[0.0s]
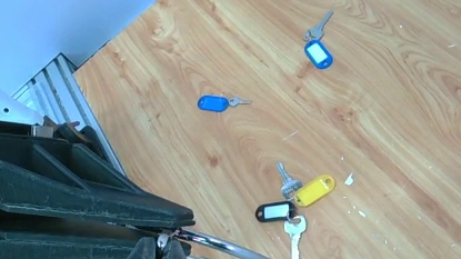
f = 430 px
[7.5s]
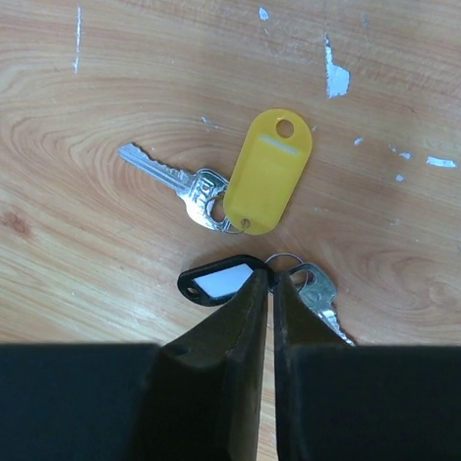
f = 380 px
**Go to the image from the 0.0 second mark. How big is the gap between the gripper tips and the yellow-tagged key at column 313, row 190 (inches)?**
about 15.0 inches

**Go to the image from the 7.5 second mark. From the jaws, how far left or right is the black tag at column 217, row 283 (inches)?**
left: 0.9 inches

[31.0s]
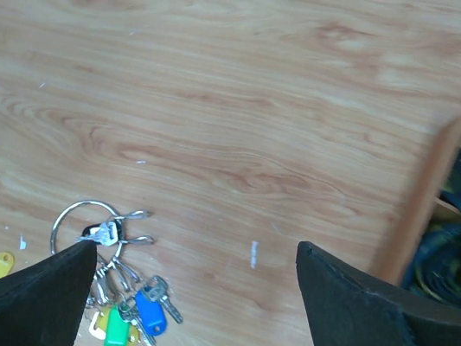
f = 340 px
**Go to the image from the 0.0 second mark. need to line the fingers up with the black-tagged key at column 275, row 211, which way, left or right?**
right

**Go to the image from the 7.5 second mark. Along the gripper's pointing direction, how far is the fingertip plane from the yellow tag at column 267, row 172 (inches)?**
about 0.8 inches

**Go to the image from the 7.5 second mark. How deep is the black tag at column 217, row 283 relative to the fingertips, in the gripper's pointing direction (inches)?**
about 0.3 inches

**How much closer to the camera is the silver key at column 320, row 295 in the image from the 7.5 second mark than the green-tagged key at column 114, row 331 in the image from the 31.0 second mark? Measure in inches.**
6.9 inches

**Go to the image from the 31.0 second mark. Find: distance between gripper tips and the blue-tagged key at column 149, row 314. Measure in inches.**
about 8.3 inches

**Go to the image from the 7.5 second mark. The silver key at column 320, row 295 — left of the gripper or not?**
no

